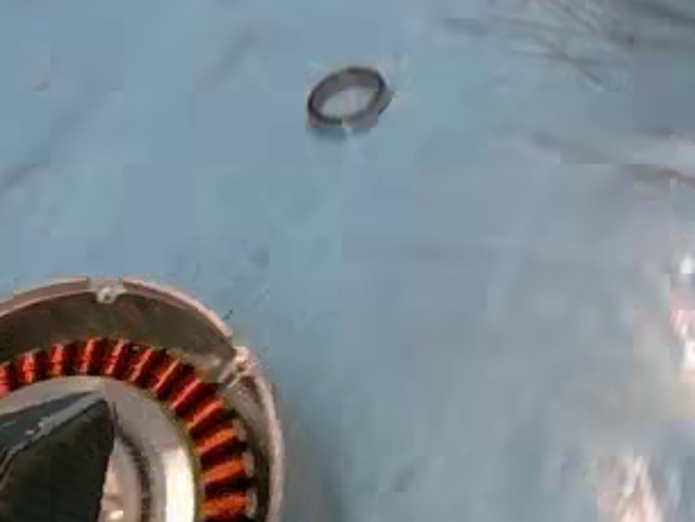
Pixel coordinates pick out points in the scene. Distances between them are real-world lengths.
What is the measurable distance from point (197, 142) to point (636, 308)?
123 millimetres

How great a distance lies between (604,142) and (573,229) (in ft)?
0.078

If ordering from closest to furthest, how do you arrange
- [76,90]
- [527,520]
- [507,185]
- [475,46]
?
[527,520], [507,185], [475,46], [76,90]

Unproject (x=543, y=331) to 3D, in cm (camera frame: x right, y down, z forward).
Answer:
(3.6, 1.4, 16.7)

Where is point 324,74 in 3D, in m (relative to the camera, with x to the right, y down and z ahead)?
(-0.006, -0.047, 0.237)

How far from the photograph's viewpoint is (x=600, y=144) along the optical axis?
0.629 feet

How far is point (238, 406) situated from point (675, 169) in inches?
3.95

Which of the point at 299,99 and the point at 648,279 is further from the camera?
the point at 299,99

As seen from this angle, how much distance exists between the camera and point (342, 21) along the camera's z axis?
0.812ft

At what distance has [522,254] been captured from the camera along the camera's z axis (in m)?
0.180

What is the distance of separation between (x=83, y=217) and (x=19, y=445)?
15.8 centimetres

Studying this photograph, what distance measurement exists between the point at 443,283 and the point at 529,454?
4.3 centimetres

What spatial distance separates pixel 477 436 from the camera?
15.7 cm

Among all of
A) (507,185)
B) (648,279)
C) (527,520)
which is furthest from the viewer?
(507,185)

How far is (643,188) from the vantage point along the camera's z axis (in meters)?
0.181

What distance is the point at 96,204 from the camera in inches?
9.15

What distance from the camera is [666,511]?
0.139 meters

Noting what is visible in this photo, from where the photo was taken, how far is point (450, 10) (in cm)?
23.4

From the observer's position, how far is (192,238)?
213 mm

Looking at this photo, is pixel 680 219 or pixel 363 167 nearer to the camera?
pixel 680 219

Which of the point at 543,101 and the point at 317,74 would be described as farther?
the point at 317,74

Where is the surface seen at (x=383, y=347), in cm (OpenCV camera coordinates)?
(0.7, 1.7, 17.6)

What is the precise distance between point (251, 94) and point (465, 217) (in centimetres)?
7.8
